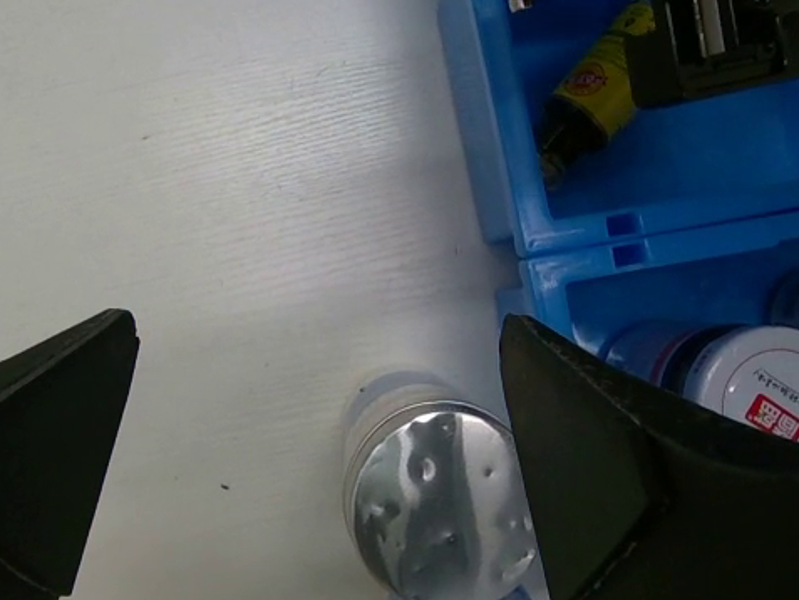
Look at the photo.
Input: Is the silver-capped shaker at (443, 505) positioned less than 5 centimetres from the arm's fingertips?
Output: No
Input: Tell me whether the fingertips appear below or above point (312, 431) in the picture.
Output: Above
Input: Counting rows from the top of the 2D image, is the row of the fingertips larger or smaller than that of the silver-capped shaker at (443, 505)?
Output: Smaller
